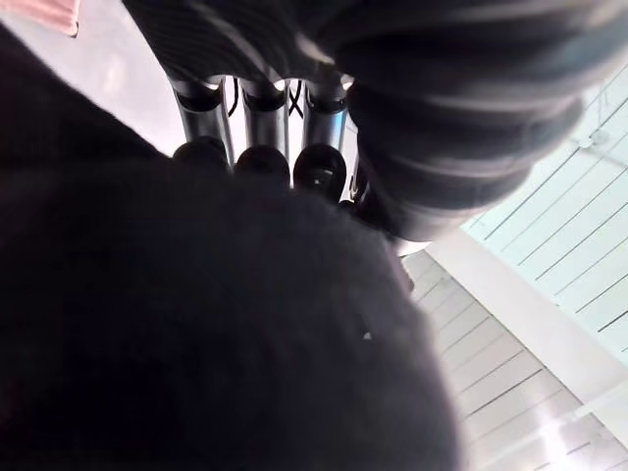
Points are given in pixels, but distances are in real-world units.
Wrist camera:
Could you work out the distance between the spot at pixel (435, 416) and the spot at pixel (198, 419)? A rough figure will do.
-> 4 cm
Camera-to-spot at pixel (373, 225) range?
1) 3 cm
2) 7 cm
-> 2)
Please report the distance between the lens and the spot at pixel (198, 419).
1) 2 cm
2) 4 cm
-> 2)
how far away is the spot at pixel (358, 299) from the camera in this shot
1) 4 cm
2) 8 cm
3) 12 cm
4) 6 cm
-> 4)
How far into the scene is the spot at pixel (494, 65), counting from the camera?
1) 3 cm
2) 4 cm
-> 2)
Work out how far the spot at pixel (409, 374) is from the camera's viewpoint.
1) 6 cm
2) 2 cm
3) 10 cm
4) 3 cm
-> 1)
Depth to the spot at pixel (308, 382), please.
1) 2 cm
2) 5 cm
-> 2)
